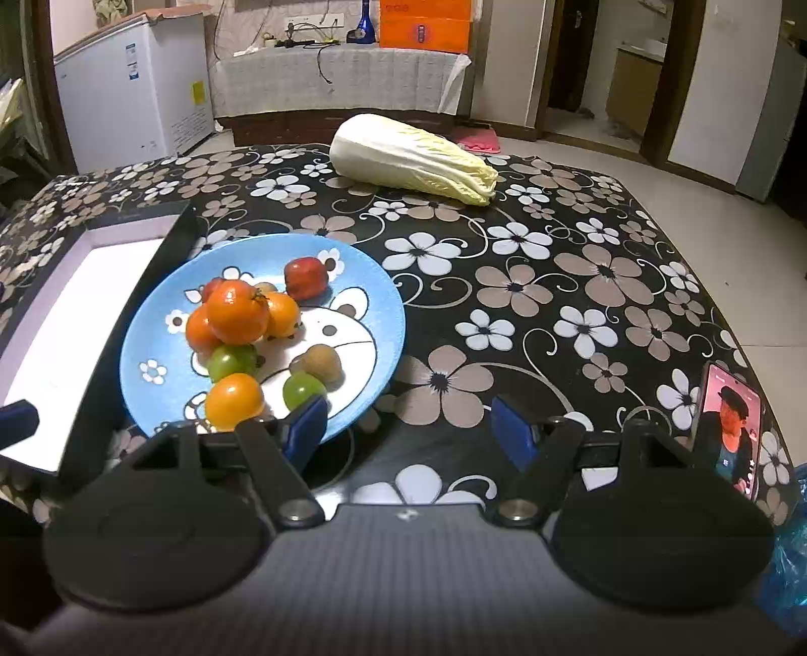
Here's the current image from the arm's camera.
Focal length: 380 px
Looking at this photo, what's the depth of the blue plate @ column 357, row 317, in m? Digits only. 0.275
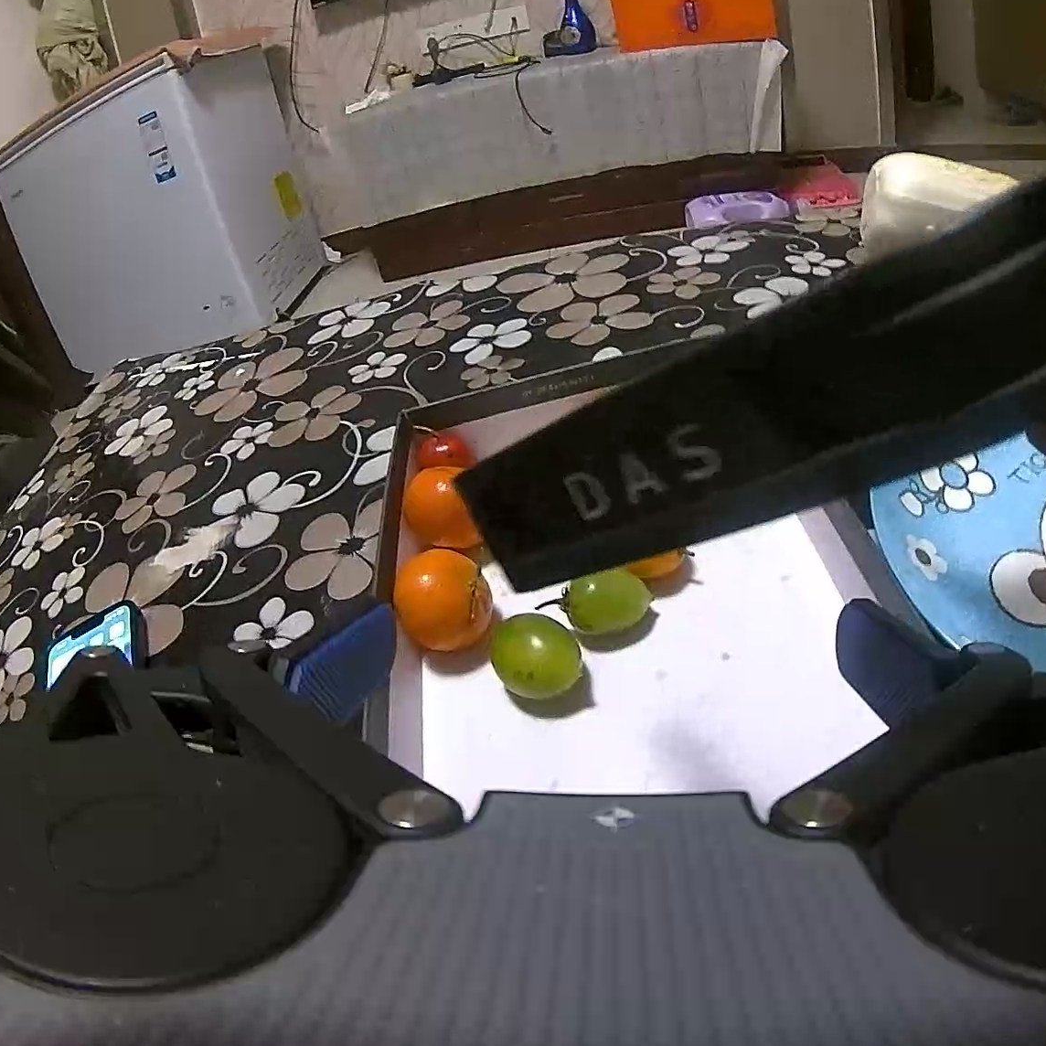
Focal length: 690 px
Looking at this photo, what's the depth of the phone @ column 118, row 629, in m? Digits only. 0.280
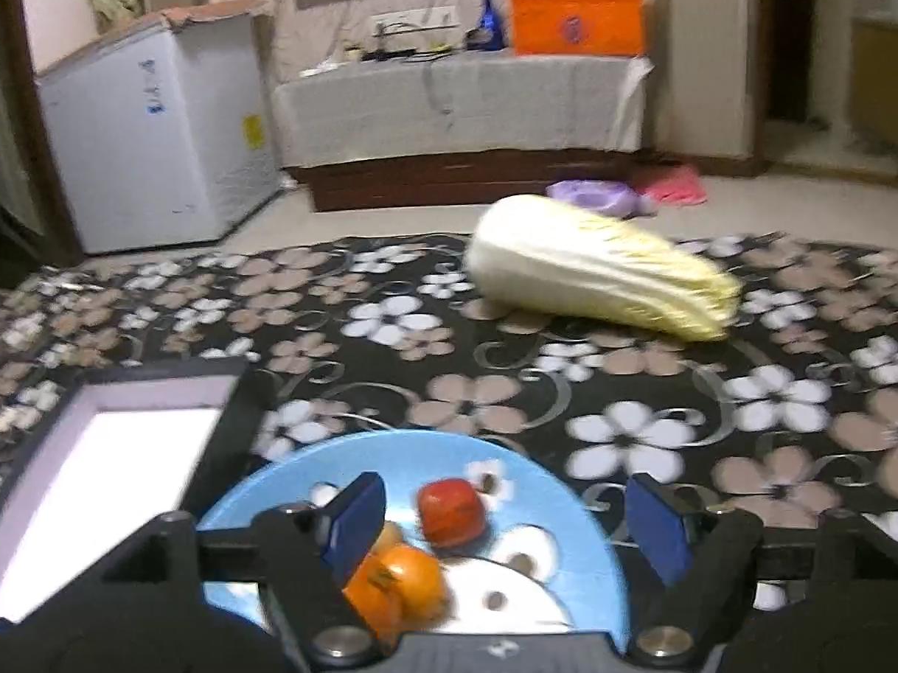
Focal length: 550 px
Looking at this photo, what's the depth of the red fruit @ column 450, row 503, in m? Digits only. 0.243
